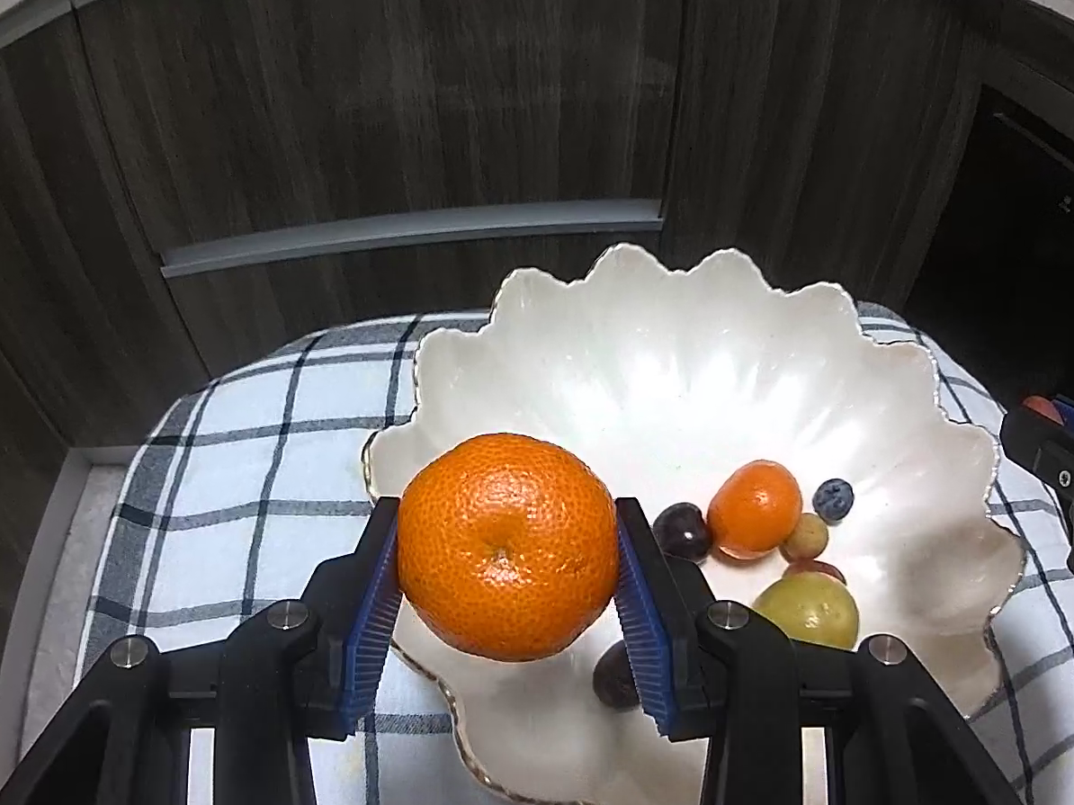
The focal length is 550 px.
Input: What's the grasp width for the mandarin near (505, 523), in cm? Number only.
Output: 4.1
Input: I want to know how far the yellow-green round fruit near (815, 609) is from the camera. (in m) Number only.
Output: 0.165
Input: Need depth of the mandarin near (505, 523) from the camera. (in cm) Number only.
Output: 9.4
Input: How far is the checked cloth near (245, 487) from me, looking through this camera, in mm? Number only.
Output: 262
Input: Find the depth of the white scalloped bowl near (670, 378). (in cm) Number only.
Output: 29.4
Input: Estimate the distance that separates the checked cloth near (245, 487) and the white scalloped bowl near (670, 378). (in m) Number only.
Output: 0.236
